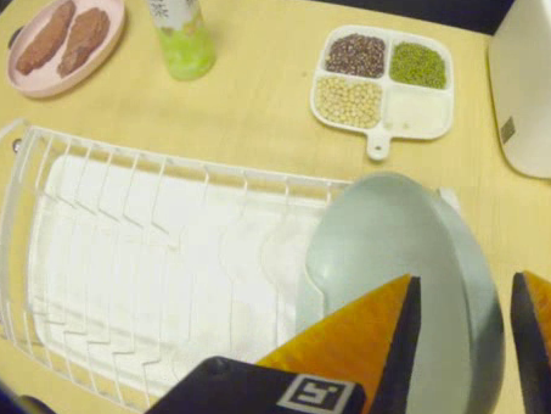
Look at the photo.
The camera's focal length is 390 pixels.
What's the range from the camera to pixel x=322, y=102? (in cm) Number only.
42.3
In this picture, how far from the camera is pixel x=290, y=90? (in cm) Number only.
44.5
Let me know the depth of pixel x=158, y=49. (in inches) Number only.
19.3
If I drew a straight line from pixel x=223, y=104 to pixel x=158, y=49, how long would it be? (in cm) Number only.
15.7
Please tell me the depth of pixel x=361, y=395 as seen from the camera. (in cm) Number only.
8.5
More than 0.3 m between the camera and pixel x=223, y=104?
Yes.
